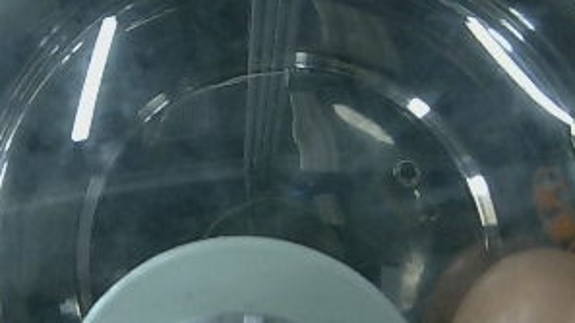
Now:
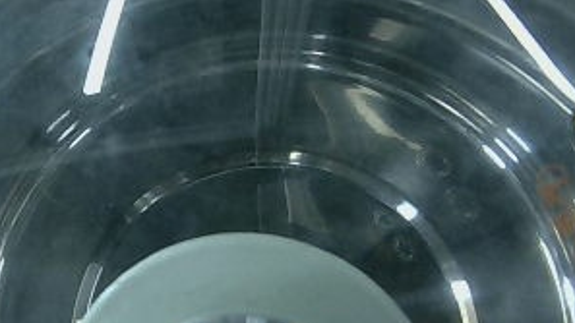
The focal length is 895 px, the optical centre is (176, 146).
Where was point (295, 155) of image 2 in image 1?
[301, 56]
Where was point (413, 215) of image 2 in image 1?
[424, 112]
